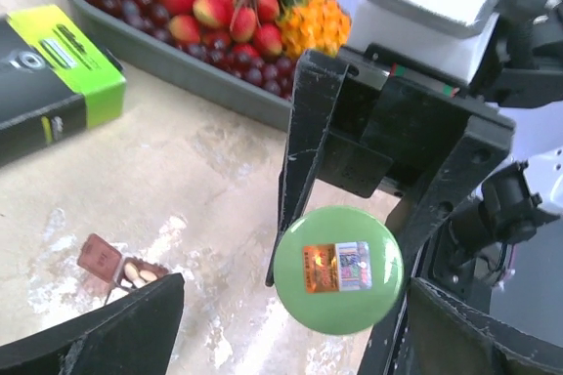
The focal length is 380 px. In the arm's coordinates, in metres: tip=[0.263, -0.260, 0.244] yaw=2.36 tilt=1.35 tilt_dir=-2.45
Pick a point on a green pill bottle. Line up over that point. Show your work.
Green pill bottle: at (337, 262)
Where the gripper would land: (293, 284)
Gap right in the image: about 0.012 m
Gap up in the image: about 0.006 m
Image right, in the arm's axes = (cos(yaw), sin(yaw)) = (cos(2.36), sin(2.36)) = (-0.710, 0.704)
Image up, in the arm's axes = (-sin(yaw), cos(yaw)) = (-0.704, -0.710)
Move = gap right * image right + gap up * image up = 0.012 * (-0.710, 0.704) + 0.006 * (-0.704, -0.710) = (-0.013, 0.004) m
Goal = tip + move = (0.263, -0.260) + (-0.013, 0.004) = (0.250, -0.256) m
Distance to move = sqrt((-0.013)^2 + 0.004^2) = 0.014 m
Lined up before the move (within 0.02 m)? 0.014 < 0.02, so yes
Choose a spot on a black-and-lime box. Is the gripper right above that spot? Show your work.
Black-and-lime box: at (59, 86)
Where the gripper would land: (293, 284)
Gap right in the image: about -0.152 m
Gap up in the image: about 0.208 m
Image right, in the arm's axes = (cos(yaw), sin(yaw)) = (cos(2.36), sin(2.36)) = (-0.710, 0.704)
Image up, in the arm's axes = (-sin(yaw), cos(yaw)) = (-0.704, -0.710)
Move = gap right * image right + gap up * image up = -0.152 * (-0.710, 0.704) + 0.208 * (-0.704, -0.710) = (-0.039, -0.255) m
Goal = tip + move = (0.263, -0.260) + (-0.039, -0.255) = (0.224, -0.515) m
Distance to move = sqrt((-0.039)^2 + (-0.255)^2) = 0.258 m
Lined up (within 0.02 m)? 0.258 >= 0.02, so no
